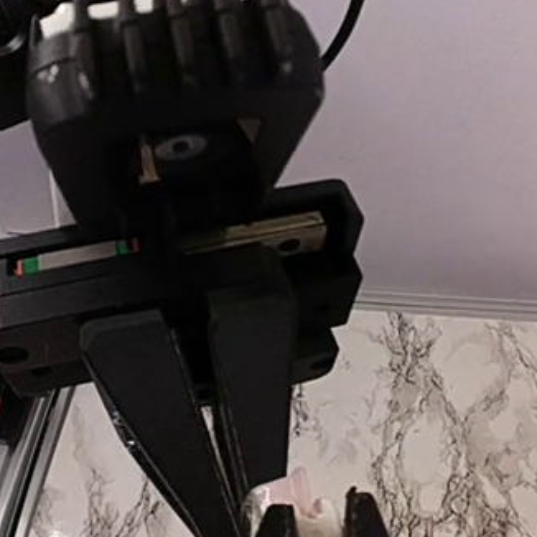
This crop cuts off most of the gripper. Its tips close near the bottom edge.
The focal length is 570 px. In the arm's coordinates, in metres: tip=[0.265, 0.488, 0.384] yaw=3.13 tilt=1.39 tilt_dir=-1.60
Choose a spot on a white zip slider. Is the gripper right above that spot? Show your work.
White zip slider: at (317, 527)
Going straight down, the gripper lands at: (305, 527)
Error right in the image ≈ 0.002 m
Error up in the image ≈ -0.001 m
Image right, in the arm's axes = (cos(yaw), sin(yaw)) = (cos(3.13), sin(3.13)) = (-1.000, 0.012)
Image up, in the arm's axes = (-sin(yaw), cos(yaw)) = (-0.012, -1.000)
Move = error right × image right + error up × image up = 0.002 × (-1.000, 0.012) + (-0.001) × (-0.012, -1.000) = (-0.002, 0.001) m
New position = tip + move = (0.265, 0.488) + (-0.002, 0.001) = (0.263, 0.489) m
Distance to move = √((-0.002)² + 0.001²) = 0.002 m
Lined up (within 0.02 m)? 0.002 < 0.02, so yes
